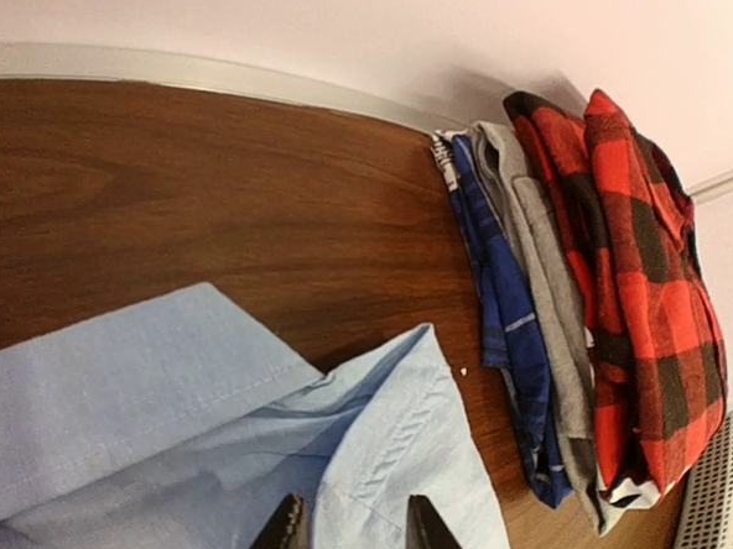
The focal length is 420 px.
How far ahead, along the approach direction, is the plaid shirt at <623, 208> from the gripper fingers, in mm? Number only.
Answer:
98
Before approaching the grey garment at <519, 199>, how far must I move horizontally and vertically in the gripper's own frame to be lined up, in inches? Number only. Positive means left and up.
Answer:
-3.2, 2.0
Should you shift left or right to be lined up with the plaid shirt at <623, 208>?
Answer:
right
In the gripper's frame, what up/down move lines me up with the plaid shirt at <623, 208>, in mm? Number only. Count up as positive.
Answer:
59
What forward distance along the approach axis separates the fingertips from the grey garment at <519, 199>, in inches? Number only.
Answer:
5.4
